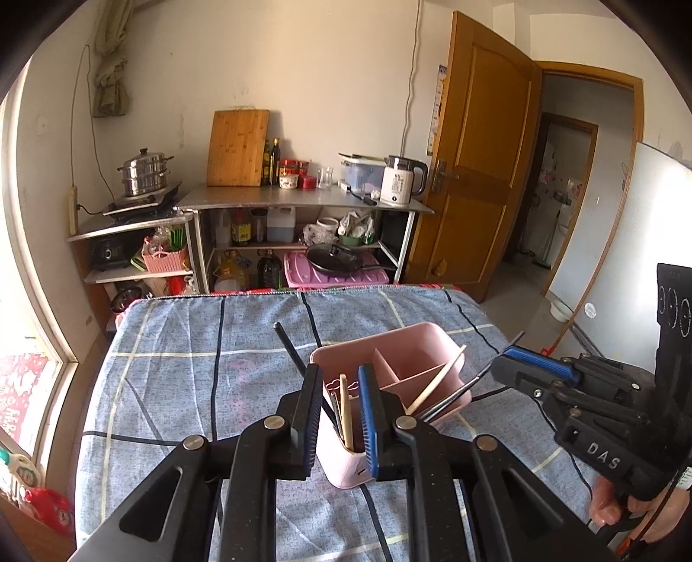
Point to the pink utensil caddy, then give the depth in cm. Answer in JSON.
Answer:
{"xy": [425, 346], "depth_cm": 28.9}

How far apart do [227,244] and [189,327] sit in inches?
42.57

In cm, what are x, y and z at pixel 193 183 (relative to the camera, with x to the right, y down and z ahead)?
(-84.5, -67.8, 122.4)

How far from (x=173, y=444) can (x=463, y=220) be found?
1661 millimetres

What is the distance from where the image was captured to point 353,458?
19.0cm

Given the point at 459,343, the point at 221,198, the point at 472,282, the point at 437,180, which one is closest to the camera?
the point at 459,343

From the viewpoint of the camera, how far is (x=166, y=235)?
1.000 metres

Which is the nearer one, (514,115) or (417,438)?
(417,438)

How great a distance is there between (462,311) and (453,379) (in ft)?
1.106

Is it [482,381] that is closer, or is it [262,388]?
[262,388]

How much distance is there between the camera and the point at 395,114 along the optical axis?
1.286m

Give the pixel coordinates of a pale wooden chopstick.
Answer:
(344,411)

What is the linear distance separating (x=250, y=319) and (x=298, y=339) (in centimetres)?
10.1

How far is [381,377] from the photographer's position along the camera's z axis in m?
0.256

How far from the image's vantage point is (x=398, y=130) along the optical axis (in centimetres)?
135.3

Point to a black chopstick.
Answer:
[288,348]

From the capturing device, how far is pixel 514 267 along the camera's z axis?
2.775 meters

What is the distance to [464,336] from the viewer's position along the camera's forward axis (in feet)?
1.598

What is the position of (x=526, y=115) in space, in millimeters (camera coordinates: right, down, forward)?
(1155, -1182, 1050)

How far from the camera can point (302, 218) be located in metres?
1.506
